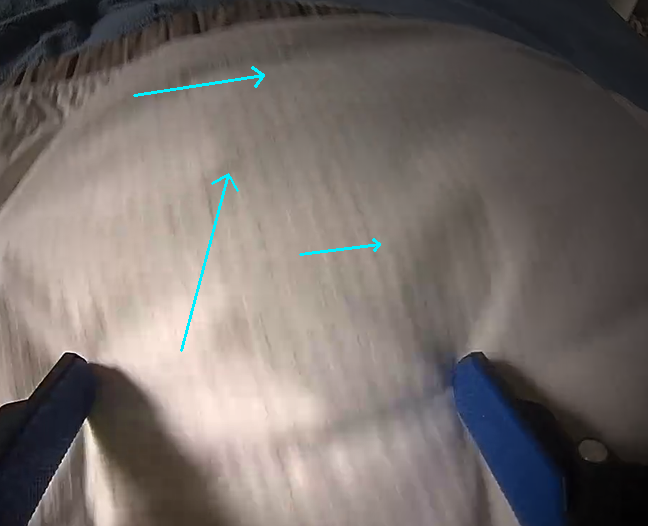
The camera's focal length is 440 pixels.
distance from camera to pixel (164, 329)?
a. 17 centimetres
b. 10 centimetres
b
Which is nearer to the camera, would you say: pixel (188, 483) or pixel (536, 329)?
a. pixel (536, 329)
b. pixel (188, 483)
b
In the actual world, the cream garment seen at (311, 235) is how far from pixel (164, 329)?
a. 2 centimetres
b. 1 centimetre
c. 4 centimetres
c
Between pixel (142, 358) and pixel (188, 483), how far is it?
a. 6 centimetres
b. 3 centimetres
b
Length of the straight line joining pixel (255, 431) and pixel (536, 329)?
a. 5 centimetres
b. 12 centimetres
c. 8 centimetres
c
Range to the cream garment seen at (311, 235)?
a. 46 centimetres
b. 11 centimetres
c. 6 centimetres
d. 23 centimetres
b
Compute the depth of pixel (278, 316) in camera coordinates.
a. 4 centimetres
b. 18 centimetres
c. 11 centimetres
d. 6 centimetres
c
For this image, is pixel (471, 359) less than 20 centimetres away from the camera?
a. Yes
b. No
a
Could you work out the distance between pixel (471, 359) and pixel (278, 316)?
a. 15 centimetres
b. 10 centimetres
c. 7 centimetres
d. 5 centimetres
d
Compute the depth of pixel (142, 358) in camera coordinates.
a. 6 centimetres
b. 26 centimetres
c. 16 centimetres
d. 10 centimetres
d
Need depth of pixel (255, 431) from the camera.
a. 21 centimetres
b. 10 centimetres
b
